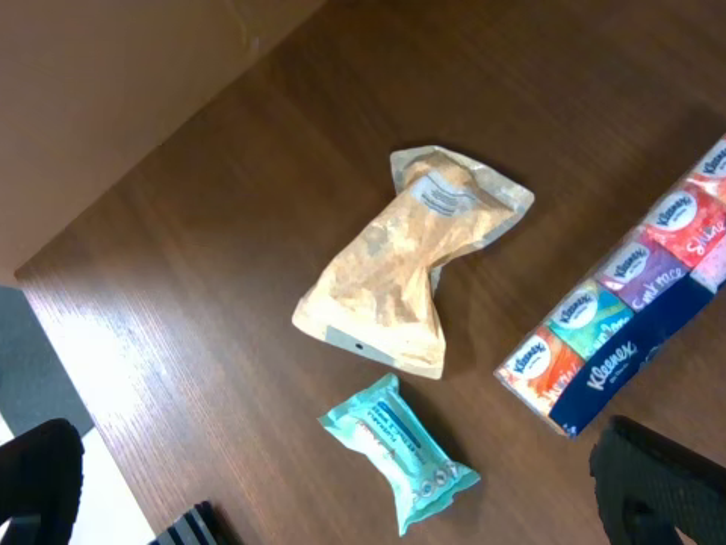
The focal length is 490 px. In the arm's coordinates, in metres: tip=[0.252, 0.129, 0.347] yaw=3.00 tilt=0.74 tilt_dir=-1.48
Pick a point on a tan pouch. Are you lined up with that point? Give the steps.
Tan pouch: at (363, 311)
Where the gripper would land, going straight down: (436, 415)
Error right in the image ≈ -0.062 m
Error up in the image ≈ 0.092 m
Image right, in the arm's axes = (cos(yaw), sin(yaw)) = (cos(3.00), sin(3.00)) = (-0.990, 0.141)
Image up, in the arm's axes = (-sin(yaw), cos(yaw)) = (-0.141, -0.990)
Move = error right × image right + error up × image up = -0.062 × (-0.990, 0.141) + 0.092 × (-0.141, -0.990) = (0.048, -0.100) m
Goal = tip + move = (0.252, 0.129) + (0.048, -0.100) = (0.300, 0.029) m
Distance to move = √(0.048² + (-0.100)²) = 0.111 m
Lined up (within 0.02 m)? 0.111 ≥ 0.02, so no
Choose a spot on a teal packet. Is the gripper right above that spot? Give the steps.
Teal packet: at (371, 423)
Where the gripper would land, going straight down: (436, 415)
Error right in the image ≈ -0.052 m
Error up in the image ≈ -0.005 m
Image right, in the arm's axes = (cos(yaw), sin(yaw)) = (cos(3.00), sin(3.00)) = (-0.990, 0.141)
Image up, in the arm's axes = (-sin(yaw), cos(yaw)) = (-0.141, -0.990)
Move = error right × image right + error up × image up = -0.052 × (-0.990, 0.141) + (-0.005) × (-0.141, -0.990) = (0.052, -0.002) m
Goal = tip + move = (0.252, 0.129) + (0.052, -0.002) = (0.304, 0.127) m
Distance to move = √(0.052² + (-0.002)²) = 0.052 m
Lined up (within 0.02 m)? 0.052 ≥ 0.02, so no
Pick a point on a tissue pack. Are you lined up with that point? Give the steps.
Tissue pack: at (663, 273)
Where the gripper would land, going straight down: (436, 415)
Error right in the image ≈ 0.179 m
Error up in the image ≈ 0.108 m
Image right, in the arm's axes = (cos(yaw), sin(yaw)) = (cos(3.00), sin(3.00)) = (-0.990, 0.141)
Image up, in the arm's axes = (-sin(yaw), cos(yaw)) = (-0.141, -0.990)
Move = error right × image right + error up × image up = 0.179 × (-0.990, 0.141) + 0.108 × (-0.141, -0.990) = (-0.192, -0.082) m
Goal = tip + move = (0.252, 0.129) + (-0.192, -0.082) = (0.060, 0.047) m
Distance to move = √((-0.192)² + (-0.082)²) = 0.209 m
Lined up (within 0.02 m)? 0.209 ≥ 0.02, so no
